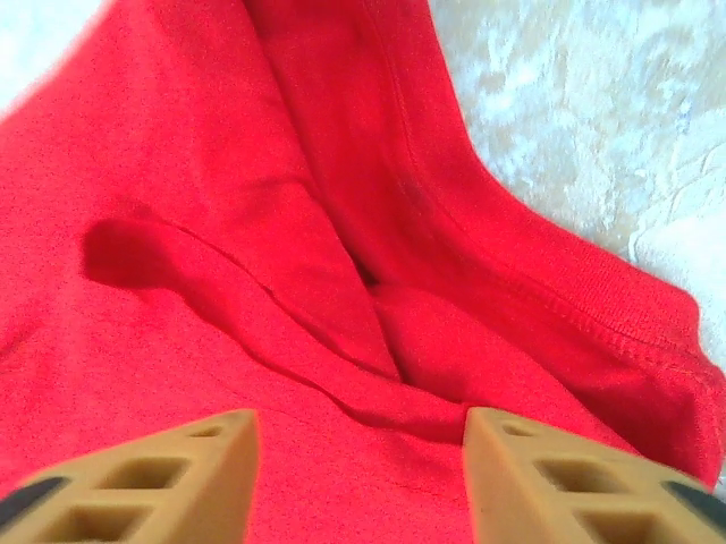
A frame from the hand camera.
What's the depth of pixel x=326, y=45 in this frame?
About 142 millimetres.
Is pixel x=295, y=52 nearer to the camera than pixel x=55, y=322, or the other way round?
Pixel x=295, y=52.
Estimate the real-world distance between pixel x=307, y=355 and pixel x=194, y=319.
About 41 millimetres.
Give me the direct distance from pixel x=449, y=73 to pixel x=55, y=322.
About 171 millimetres.
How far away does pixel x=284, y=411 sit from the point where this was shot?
About 141 millimetres.
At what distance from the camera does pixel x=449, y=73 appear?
About 141 millimetres.
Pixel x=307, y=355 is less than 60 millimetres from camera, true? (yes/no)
No.
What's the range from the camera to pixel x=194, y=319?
About 147 millimetres.
